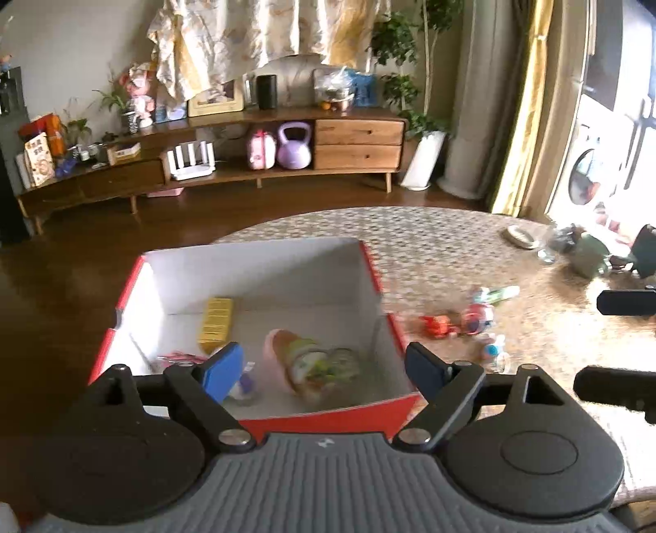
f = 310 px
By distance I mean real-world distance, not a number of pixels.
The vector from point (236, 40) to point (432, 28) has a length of 111 cm.
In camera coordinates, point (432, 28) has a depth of 127 cm.
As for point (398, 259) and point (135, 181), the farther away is point (135, 181).
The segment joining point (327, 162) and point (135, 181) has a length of 109 cm.
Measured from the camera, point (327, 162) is 161 cm away.
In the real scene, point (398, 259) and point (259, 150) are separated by 126 cm, point to point.
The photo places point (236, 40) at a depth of 126 cm.
